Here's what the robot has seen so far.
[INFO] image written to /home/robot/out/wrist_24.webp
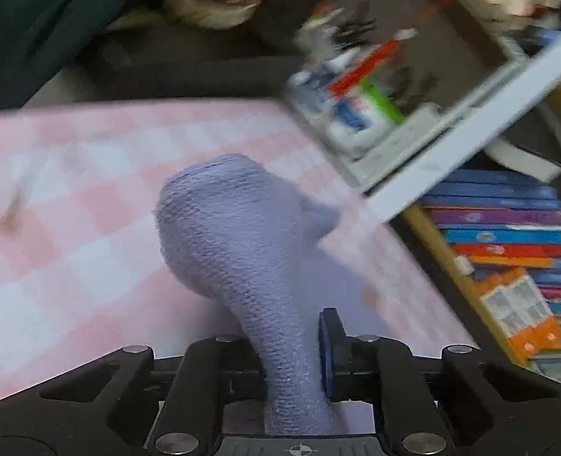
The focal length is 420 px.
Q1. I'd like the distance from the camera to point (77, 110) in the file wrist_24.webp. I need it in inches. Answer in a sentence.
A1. Measured from the camera, point (77, 110) in the file wrist_24.webp is 8.3 inches away.

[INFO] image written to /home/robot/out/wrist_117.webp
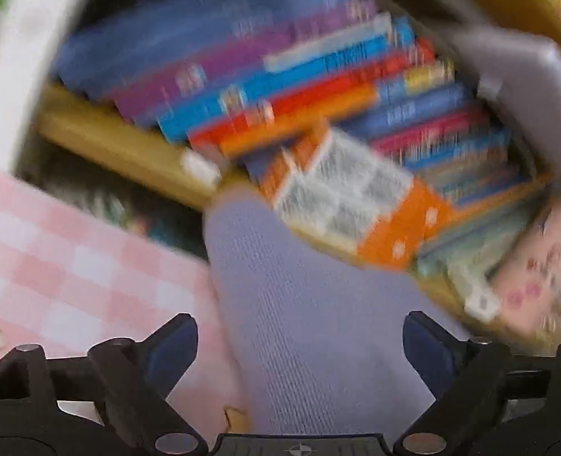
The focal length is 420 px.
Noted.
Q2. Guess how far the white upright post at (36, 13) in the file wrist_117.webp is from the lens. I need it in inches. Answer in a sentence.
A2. The distance from the camera to the white upright post at (36, 13) in the file wrist_117.webp is 8.2 inches.

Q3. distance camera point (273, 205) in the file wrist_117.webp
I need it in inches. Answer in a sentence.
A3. Point (273, 205) in the file wrist_117.webp has a depth from the camera of 13.1 inches.

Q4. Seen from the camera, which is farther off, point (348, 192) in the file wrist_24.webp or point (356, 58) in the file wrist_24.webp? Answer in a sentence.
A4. Comparing how far point (348, 192) in the file wrist_24.webp and point (356, 58) in the file wrist_24.webp are from the camera, the farther is point (356, 58) in the file wrist_24.webp.

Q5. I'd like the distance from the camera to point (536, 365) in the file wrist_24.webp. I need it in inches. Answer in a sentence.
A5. The camera depth at point (536, 365) in the file wrist_24.webp is 24.1 inches.

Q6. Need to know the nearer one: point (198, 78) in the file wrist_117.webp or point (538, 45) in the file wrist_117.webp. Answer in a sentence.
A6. Of point (198, 78) in the file wrist_117.webp and point (538, 45) in the file wrist_117.webp, nearest the camera position is point (538, 45) in the file wrist_117.webp.

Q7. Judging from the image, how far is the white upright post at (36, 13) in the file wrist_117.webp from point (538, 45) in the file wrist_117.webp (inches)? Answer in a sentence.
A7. Measured point to point, the white upright post at (36, 13) in the file wrist_117.webp and point (538, 45) in the file wrist_117.webp are 14.0 inches apart.

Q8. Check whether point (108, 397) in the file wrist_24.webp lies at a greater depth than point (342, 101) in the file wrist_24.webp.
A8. no

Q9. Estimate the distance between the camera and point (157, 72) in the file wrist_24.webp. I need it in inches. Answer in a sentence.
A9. The image puts point (157, 72) in the file wrist_24.webp at a depth of 11.9 inches.

